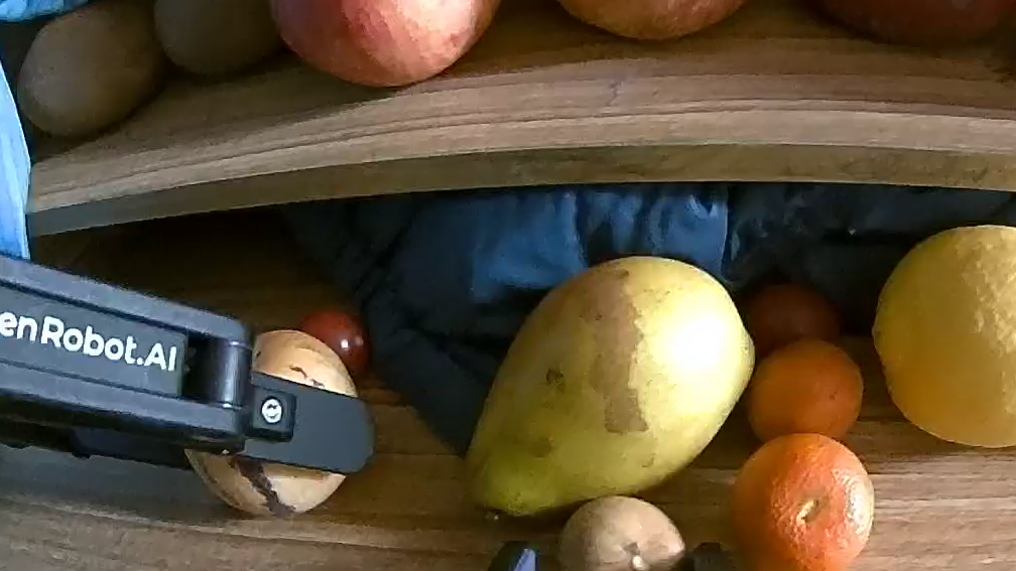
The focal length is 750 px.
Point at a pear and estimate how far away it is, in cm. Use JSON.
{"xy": [605, 383], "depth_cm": 15.4}
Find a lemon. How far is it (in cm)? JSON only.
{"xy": [993, 337], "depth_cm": 15.3}
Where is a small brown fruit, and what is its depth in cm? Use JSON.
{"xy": [625, 559], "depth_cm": 13.8}
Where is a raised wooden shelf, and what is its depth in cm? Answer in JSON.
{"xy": [706, 121], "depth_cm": 16.9}
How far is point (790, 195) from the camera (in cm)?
17.8
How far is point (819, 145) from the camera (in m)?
0.161
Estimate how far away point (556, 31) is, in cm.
20.0
